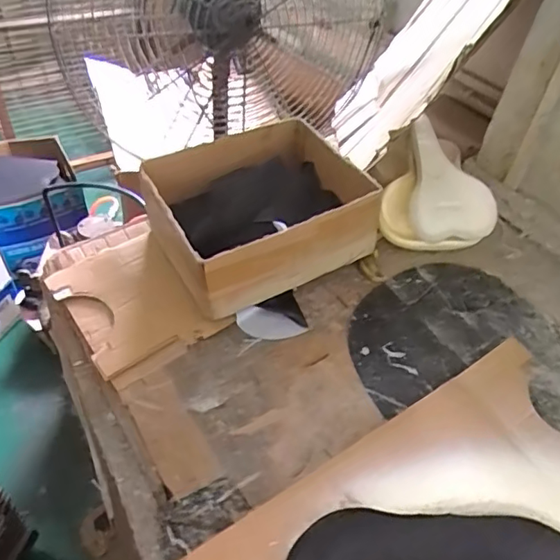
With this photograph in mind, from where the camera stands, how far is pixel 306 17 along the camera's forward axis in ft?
3.670

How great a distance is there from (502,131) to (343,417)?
2.127 feet

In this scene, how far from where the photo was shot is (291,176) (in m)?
1.058

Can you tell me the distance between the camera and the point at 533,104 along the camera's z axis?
96.7 cm

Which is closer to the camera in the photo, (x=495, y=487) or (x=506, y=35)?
(x=495, y=487)

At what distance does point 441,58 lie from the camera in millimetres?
1052

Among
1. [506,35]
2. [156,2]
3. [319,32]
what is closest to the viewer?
[156,2]

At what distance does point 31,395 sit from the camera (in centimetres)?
169.2

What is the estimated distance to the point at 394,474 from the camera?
2.332 feet

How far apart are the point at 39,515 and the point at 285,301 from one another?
103.9 cm

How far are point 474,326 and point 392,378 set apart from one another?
19.0cm

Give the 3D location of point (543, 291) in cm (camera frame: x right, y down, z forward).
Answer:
(47.0, 2.0, 96.2)

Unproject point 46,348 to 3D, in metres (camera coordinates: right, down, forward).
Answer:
(-0.762, 0.222, 1.758)

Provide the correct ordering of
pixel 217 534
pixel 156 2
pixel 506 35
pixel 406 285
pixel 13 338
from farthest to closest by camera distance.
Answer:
pixel 13 338 → pixel 506 35 → pixel 156 2 → pixel 406 285 → pixel 217 534

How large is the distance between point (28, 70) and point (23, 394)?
1.530m

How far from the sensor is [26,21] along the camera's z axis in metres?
2.116

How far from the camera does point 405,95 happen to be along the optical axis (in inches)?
43.06

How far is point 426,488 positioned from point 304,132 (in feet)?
2.134

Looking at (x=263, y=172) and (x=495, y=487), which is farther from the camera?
(x=263, y=172)

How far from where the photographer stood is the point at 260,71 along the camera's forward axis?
118.5 centimetres

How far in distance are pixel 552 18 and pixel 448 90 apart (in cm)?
53.4

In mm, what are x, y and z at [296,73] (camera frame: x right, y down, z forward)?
(38, -468, 1220)

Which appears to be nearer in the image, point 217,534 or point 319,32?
point 217,534
